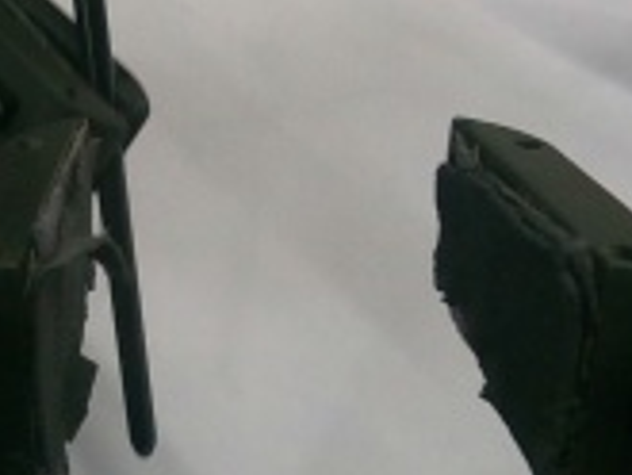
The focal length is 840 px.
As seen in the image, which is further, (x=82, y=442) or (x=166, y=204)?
(x=166, y=204)

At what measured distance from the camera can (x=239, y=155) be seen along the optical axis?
0.289 m

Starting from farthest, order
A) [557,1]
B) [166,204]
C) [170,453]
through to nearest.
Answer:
1. [557,1]
2. [166,204]
3. [170,453]

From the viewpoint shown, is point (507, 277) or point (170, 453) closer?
point (507, 277)

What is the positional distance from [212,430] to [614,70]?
0.179m

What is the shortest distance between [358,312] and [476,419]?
0.143 ft

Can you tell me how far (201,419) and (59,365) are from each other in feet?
0.542

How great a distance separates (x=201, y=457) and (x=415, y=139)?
0.125 meters

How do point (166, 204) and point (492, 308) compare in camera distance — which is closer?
point (492, 308)

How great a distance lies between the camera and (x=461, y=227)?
103mm

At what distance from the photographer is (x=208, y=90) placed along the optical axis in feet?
1.005

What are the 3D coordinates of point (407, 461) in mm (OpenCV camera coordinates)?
(22, 57, 229)

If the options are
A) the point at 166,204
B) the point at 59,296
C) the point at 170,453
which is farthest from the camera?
the point at 166,204

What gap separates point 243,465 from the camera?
0.756 ft

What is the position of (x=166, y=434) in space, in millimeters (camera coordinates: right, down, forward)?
(-43, 55, 237)

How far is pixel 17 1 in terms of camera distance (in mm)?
156

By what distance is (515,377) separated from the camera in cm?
9.3

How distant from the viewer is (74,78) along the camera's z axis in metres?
0.149

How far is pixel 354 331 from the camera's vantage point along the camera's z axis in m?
0.250

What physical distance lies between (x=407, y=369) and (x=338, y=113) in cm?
9.8

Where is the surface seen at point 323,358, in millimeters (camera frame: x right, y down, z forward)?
(1, 34, 246)

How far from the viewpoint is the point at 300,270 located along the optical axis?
0.860ft

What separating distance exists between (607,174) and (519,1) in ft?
0.270
